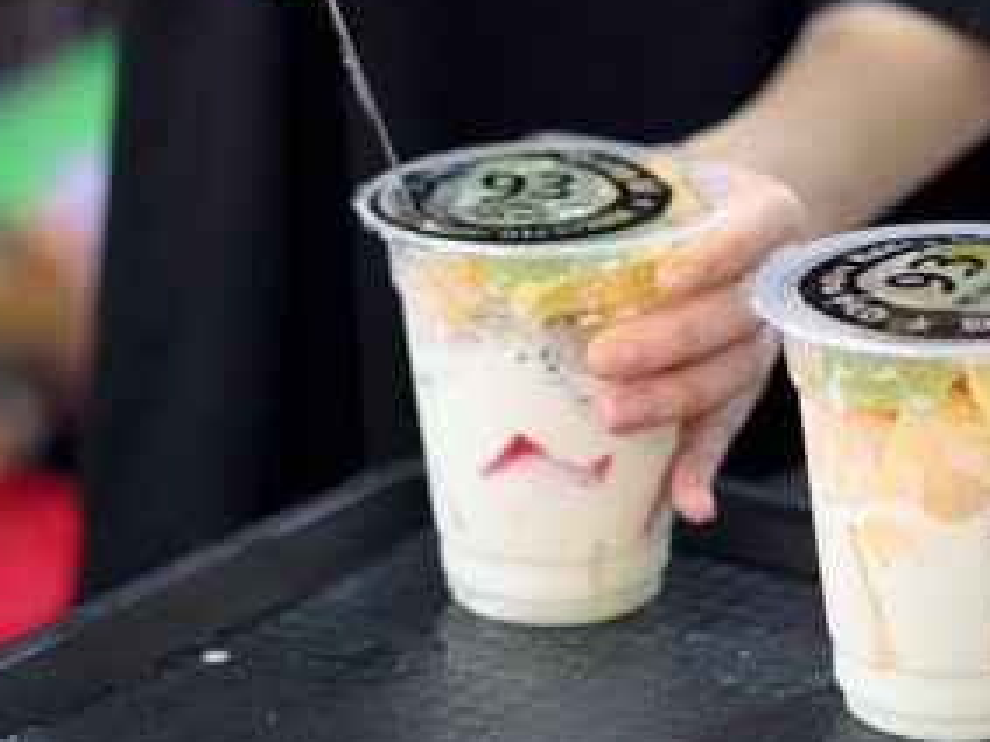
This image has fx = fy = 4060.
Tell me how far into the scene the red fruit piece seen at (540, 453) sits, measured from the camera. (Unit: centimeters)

Roughly 109.0 centimeters from the viewpoint.

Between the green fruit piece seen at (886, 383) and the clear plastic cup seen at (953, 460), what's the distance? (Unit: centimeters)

Roughly 2.5 centimeters in a straight line.

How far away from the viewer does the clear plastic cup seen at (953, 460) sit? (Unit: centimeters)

It's 98.9 centimeters away.

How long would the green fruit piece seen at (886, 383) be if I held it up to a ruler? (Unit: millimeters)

I make the green fruit piece seen at (886, 383) about 31 millimeters.

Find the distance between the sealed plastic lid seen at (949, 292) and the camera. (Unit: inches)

The camera is 39.3 inches from the sealed plastic lid seen at (949, 292).

